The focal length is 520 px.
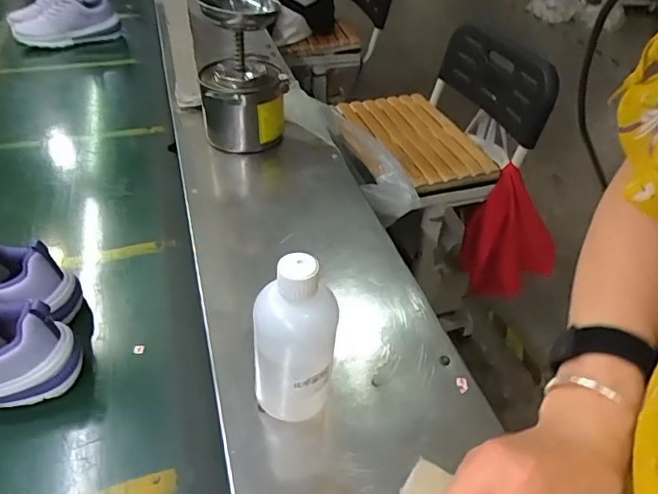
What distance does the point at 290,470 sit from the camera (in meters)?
0.473

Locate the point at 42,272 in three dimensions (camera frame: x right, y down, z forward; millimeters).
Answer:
(-327, 29, 595)

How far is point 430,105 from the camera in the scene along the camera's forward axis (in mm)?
1365

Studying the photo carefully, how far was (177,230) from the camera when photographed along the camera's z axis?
816 millimetres

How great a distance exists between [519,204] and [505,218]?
0.155 feet

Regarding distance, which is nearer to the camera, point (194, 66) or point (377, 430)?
point (377, 430)

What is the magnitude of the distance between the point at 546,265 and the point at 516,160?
0.275 m

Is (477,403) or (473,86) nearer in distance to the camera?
(477,403)

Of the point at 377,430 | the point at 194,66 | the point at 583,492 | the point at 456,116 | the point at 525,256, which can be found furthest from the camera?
the point at 456,116

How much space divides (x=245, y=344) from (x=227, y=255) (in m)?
0.167

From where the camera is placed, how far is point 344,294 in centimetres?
70.0

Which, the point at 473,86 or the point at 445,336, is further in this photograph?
the point at 473,86

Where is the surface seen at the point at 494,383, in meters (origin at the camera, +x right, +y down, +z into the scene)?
(0.450, 0.371, 1.413)

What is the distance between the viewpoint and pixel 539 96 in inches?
43.20

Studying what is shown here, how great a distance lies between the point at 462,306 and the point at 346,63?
105.1cm

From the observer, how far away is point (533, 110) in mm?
1100

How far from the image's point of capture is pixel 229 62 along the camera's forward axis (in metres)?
0.872

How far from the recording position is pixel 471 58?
1.372m

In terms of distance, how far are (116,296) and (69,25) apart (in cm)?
99.8

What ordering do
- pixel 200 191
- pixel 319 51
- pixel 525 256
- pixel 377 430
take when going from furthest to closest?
1. pixel 319 51
2. pixel 525 256
3. pixel 200 191
4. pixel 377 430

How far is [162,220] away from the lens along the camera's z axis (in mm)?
838

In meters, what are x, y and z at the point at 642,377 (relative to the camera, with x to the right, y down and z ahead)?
(0.184, 0.076, 0.306)

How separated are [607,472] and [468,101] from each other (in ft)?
4.111
